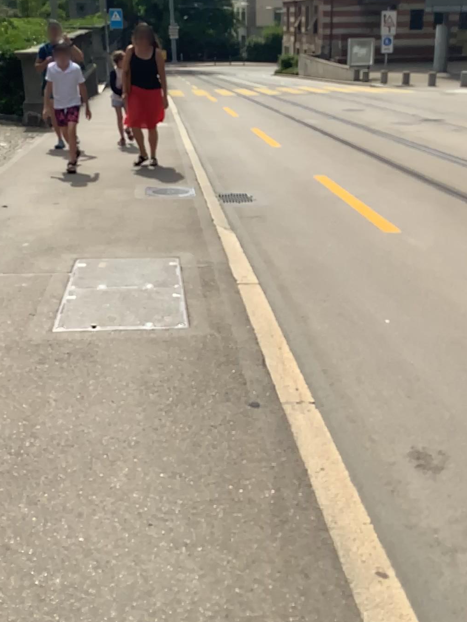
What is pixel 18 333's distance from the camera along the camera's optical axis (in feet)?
12.8

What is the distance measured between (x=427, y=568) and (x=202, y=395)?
4.16 ft

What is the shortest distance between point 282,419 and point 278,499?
574 mm

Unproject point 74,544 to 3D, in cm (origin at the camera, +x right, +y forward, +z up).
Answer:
(-49, 228, -71)

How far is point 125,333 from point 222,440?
4.02 feet

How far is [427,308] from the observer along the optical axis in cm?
439

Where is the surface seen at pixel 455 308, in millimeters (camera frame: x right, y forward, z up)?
(1347, 4392, 12)

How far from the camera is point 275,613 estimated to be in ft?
6.65

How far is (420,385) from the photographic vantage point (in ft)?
11.5

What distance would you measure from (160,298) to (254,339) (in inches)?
33.1

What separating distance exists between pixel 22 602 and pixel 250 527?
28.2 inches

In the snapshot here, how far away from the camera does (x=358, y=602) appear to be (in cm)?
207

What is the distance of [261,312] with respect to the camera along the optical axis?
422 cm

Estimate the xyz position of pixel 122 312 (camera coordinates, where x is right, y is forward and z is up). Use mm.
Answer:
(-640, 4227, -7)

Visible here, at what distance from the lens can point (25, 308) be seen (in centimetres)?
430

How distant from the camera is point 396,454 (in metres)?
2.92

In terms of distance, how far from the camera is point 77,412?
306cm
